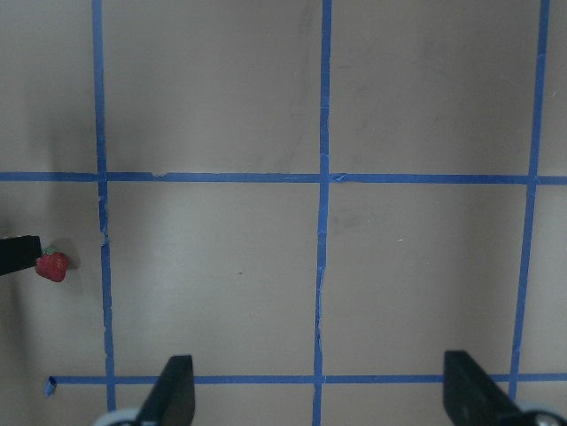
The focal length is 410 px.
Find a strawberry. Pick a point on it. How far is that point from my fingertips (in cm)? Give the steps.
Where the fingertips would meet: pixel (316, 362), depth ≈ 16.0 cm
Strawberry: pixel (51, 265), depth ≈ 43.0 cm
Forward = object depth - fingertip depth = 43.0 - 16.0 = 27.0 cm
Right of the fingertips ≈ -25.6 cm
Down from the fingertips ≈ -0.4 cm
Straight-line distance = sqrt(forward^2 + right^2 + down^2) = sqrt(27.0^2 + (-25.6)^2 + (-0.4)^2) = 37.2 cm
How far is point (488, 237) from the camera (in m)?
0.468
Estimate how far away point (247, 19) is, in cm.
43.0
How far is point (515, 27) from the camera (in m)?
0.438
